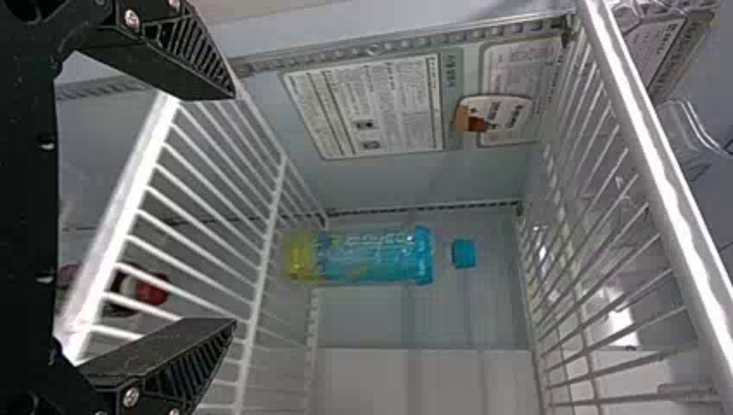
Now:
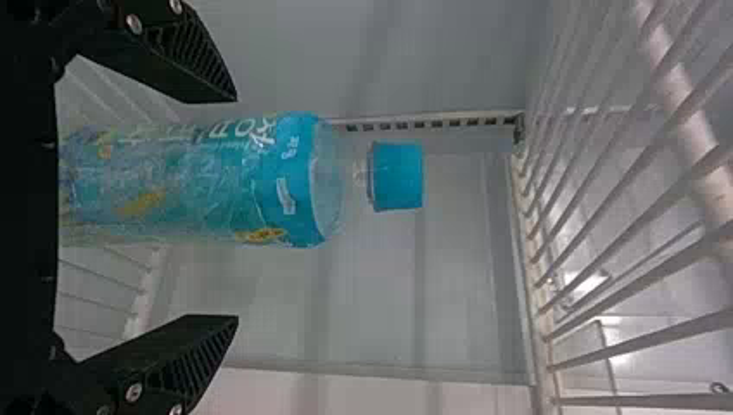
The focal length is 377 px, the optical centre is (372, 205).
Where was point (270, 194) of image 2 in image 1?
[415, 266]
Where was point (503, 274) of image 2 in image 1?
[514, 290]
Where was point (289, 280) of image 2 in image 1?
[390, 298]
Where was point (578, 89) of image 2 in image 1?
[542, 209]
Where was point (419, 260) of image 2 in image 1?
[465, 283]
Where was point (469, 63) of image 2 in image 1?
[490, 179]
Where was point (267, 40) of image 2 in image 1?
[383, 173]
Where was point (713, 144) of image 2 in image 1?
[571, 257]
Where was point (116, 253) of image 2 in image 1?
[306, 288]
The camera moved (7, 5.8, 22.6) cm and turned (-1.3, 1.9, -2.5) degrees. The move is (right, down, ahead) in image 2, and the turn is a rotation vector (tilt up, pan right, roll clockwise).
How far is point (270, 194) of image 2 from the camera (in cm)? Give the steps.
Same point in image 1: (415, 266)
Lens distortion: small
Without the rotation = (415, 266) rotated by (1.3, -1.9, 2.5) degrees = (400, 259)
Shift in x = 400 - 270 = 130 px
Pixels from centre = 400 - 372 = 28 px
Depth = (focal length * move right - pixels from centre * move ahead) / shift = (377 * 7 - 28 * 22.6) / 130 = (2639 - 632.8) / 130 = 2006.2 / 130 = 15.4 cm
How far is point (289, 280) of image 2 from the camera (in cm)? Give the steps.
Same point in image 1: (390, 298)
Lens distortion: small
Without the rotation = (390, 298) rotated by (1.3, -1.9, 2.5) degrees = (374, 289)
Shift in x = 374 - 289 = 85 px
Pixels from centre = 374 - 372 = 2 px
Depth = (focal length * move right - pixels from centre * move ahead) / shift = (377 * 7 - 2 * 22.6) / 85 = (2639 - 45.2) / 85 = 2593.8 / 85 = 30.5 cm
